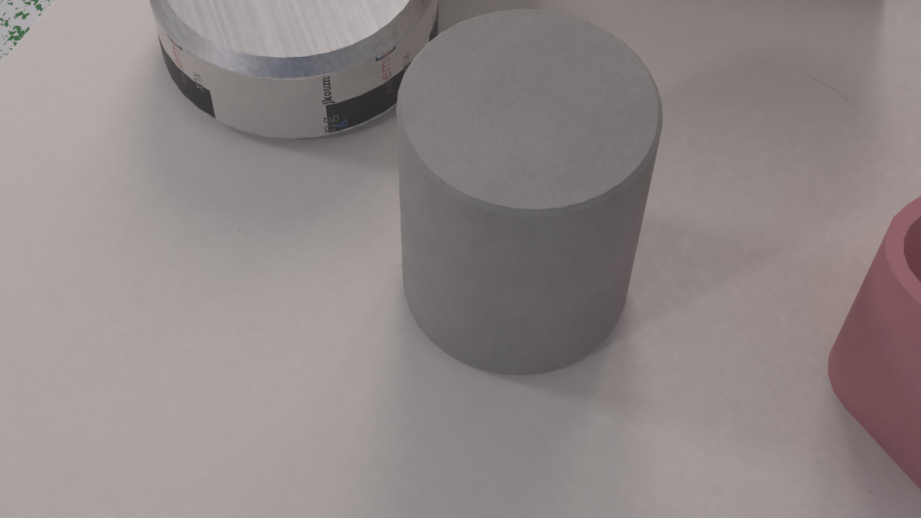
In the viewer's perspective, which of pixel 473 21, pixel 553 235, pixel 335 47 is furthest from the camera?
pixel 335 47

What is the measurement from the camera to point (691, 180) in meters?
0.414

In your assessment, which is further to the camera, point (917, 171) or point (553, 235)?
point (917, 171)

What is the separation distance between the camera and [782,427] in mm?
371

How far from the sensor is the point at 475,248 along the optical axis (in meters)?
0.331

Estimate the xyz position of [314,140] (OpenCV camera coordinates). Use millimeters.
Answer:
(-43, -35, 420)

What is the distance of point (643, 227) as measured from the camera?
1.328 ft

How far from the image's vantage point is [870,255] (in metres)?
0.401

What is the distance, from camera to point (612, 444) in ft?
1.205

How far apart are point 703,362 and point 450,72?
0.108 metres

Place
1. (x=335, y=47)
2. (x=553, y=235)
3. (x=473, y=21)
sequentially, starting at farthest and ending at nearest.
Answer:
(x=335, y=47)
(x=473, y=21)
(x=553, y=235)

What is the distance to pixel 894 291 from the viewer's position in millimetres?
330

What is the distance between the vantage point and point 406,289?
1.255ft

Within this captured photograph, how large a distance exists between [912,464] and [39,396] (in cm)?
22.6

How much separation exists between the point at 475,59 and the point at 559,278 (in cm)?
5.6

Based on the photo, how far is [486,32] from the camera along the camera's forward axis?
1.126 feet

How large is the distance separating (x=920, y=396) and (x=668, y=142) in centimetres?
11.6

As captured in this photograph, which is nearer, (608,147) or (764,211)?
(608,147)

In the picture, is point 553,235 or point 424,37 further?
point 424,37

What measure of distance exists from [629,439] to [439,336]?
56 mm

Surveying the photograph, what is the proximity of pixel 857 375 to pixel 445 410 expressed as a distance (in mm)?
106

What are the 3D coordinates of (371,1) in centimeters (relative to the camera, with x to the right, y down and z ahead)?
(-2.5, -7.3, 40.4)

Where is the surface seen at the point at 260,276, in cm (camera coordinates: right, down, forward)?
(-5.5, 0.5, 39.4)
